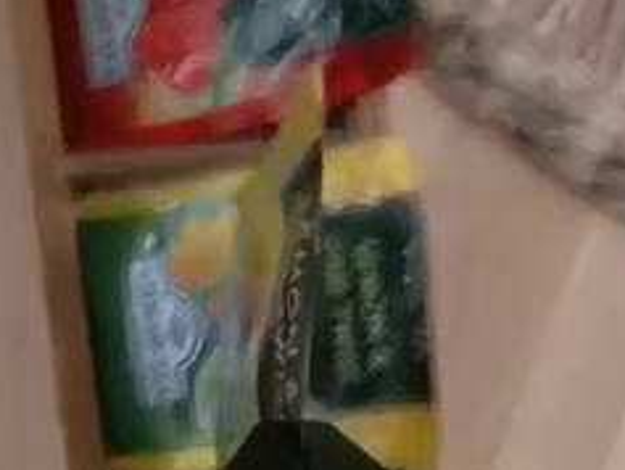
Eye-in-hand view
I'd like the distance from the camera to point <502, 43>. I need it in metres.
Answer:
Its depth is about 0.253 m.
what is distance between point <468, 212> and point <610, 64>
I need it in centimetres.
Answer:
They're about 5.9 cm apart.
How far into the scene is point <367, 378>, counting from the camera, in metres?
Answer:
Maybe 0.171 m.
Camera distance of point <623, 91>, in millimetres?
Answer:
Approximately 263 mm.
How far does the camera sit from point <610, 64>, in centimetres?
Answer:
Estimated at 26.3 cm.
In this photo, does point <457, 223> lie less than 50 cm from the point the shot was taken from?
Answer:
Yes
